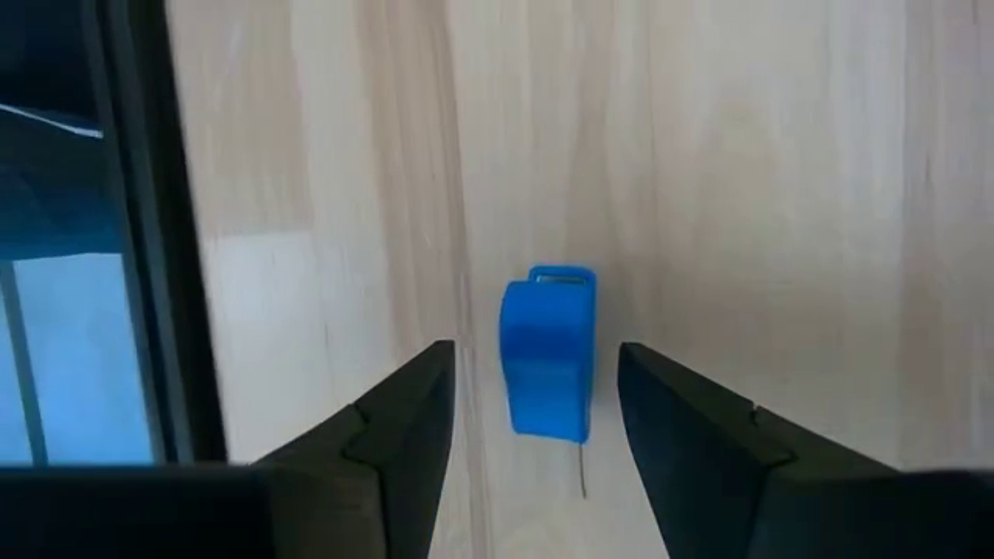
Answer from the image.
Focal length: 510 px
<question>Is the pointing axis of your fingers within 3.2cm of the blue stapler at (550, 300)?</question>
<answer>yes</answer>
